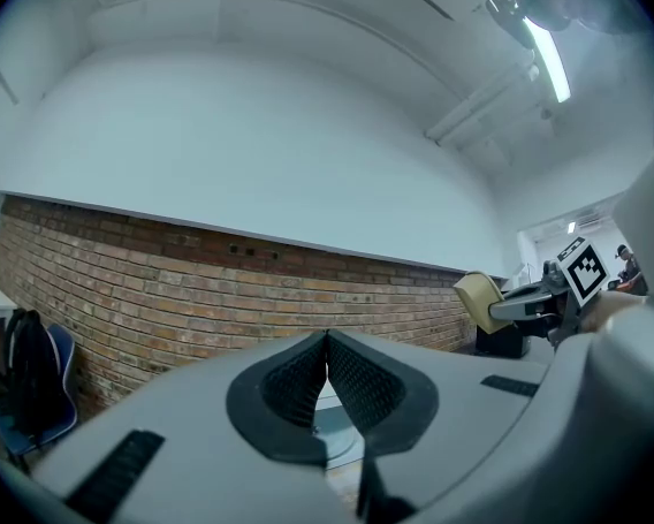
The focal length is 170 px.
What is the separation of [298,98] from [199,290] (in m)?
1.279

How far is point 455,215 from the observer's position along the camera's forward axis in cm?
137.2

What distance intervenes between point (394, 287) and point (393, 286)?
0.012m

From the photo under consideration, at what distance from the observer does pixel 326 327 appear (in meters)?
0.862

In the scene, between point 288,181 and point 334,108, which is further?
point 334,108

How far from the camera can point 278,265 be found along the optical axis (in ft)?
2.667

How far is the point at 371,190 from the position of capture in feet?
3.144

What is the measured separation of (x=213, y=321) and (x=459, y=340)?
1.935 meters

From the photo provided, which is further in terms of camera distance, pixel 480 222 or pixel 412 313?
pixel 480 222

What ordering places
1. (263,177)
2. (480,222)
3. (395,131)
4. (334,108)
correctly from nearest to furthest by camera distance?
(263,177) → (334,108) → (395,131) → (480,222)

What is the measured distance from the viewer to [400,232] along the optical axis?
100.5 cm

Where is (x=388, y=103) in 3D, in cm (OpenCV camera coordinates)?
(63.9, -158.4, 129.6)

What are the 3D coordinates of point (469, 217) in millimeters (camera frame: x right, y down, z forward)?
(1518, -452, 1523)

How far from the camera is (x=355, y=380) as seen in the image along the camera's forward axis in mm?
85

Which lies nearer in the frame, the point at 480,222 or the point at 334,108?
the point at 334,108

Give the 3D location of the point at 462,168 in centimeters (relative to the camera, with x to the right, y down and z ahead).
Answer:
(176.3, -117.0, 173.8)

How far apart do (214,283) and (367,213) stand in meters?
0.841

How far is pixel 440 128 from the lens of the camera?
1.326 meters

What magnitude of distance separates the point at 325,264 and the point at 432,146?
5.774ft

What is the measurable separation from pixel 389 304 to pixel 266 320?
728mm

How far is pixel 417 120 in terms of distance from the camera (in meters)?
1.470

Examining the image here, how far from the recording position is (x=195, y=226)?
0.594 meters

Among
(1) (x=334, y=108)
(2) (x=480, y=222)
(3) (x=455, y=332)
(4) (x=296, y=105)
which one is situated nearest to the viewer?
(4) (x=296, y=105)
